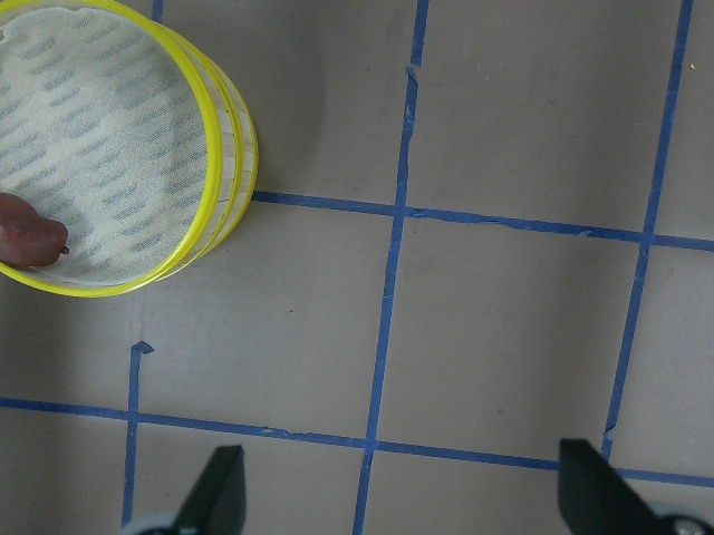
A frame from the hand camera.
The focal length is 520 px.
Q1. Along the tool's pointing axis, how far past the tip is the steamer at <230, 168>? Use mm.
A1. 250 mm

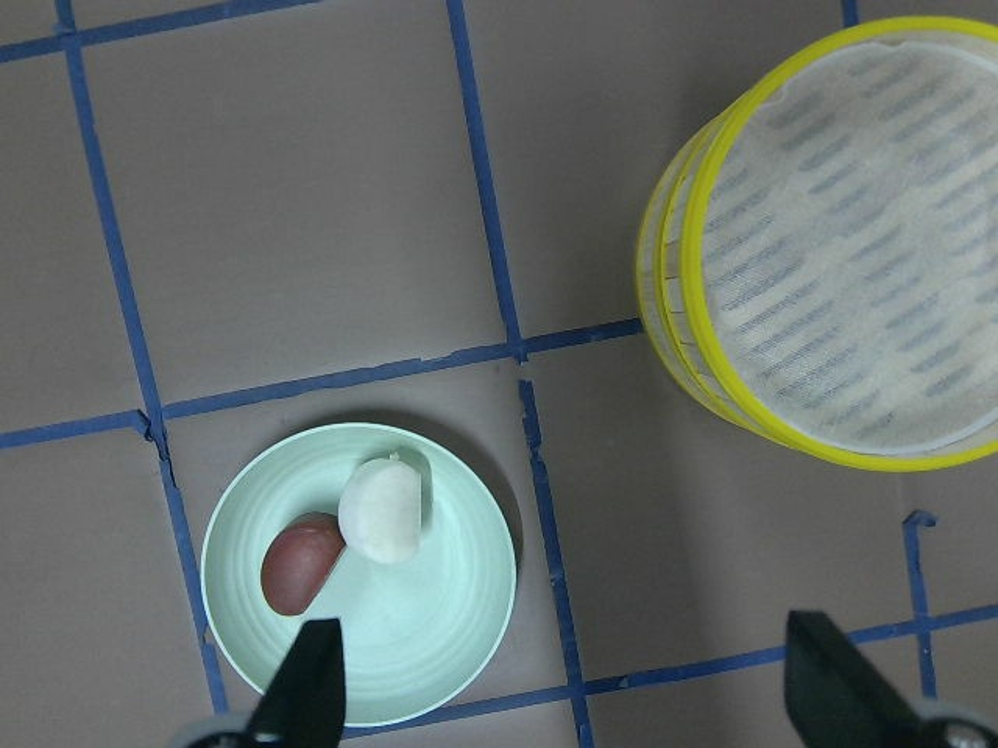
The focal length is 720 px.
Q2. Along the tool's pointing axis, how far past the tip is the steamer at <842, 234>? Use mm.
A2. 235 mm

